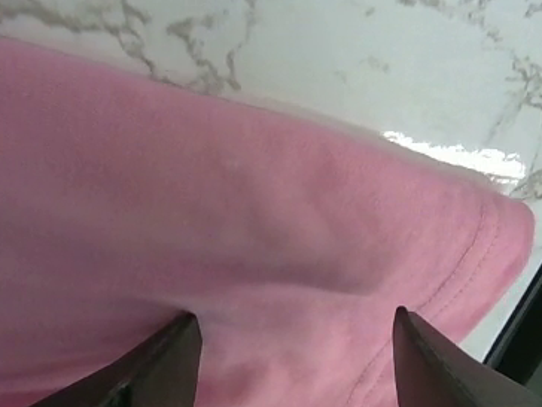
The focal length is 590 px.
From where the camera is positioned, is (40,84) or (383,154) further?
(383,154)

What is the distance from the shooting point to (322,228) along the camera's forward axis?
140 millimetres

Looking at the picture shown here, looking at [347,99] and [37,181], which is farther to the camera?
[347,99]

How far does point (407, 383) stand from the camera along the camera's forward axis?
126mm

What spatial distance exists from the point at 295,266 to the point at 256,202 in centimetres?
2.3

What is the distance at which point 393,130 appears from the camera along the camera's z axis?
145 mm

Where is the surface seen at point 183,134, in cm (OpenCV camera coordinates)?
(-1.7, -1.3, 11.9)

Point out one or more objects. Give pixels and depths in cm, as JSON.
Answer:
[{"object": "pink tee", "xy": [36, 193], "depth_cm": 11.2}]

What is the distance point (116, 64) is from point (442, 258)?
0.332 ft

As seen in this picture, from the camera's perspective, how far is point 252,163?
127mm

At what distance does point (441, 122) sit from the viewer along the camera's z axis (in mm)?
149

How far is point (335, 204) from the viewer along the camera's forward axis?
13.9 cm

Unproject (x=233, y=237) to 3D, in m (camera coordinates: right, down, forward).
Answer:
(-0.008, 0.008, 0.132)

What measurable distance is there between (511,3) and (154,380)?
0.12 m

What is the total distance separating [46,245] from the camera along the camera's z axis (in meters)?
0.12

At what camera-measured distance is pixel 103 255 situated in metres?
0.12

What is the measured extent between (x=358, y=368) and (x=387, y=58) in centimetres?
9.3
